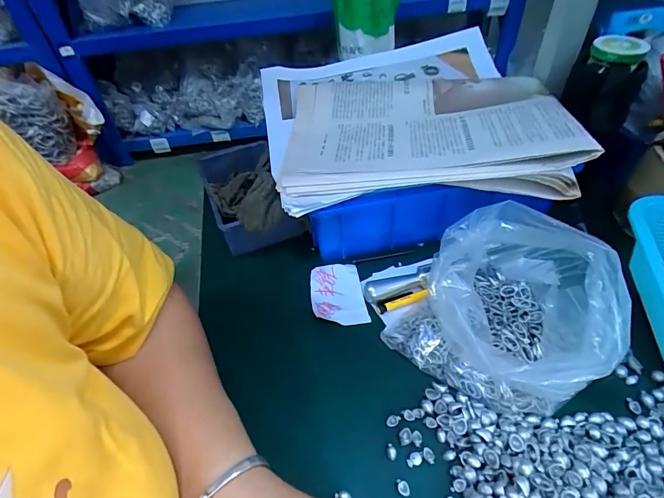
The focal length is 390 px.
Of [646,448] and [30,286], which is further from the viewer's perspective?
[646,448]

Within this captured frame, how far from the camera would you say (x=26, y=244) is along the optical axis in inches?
6.63

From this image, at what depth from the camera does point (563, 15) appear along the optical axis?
0.40m

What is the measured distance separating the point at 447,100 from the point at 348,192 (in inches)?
6.90

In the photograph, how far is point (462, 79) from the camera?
457mm

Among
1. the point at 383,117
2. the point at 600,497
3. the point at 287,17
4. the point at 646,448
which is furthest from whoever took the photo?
the point at 287,17

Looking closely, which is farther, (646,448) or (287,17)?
(287,17)

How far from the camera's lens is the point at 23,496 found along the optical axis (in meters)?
0.13

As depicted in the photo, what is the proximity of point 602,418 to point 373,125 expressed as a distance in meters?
0.34

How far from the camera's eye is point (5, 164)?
16.5 centimetres

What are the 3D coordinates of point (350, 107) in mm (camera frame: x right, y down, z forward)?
(21, -166, 454)

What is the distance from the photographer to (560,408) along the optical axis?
0.997ft

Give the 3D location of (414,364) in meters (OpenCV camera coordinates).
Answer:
(0.073, 0.101, 0.340)

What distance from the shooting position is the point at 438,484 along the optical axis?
28.0cm

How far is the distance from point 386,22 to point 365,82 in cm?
101.3

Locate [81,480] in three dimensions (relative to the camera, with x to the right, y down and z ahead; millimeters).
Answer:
(-99, 92, 154)

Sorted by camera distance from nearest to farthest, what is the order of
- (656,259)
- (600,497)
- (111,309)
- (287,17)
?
1. (111,309)
2. (600,497)
3. (656,259)
4. (287,17)

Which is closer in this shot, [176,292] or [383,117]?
[176,292]

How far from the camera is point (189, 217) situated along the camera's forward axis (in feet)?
5.98

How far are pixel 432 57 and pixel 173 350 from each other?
18.29 inches

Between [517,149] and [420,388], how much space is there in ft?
0.72

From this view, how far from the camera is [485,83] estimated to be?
449 mm

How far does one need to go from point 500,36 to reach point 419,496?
71.24 inches
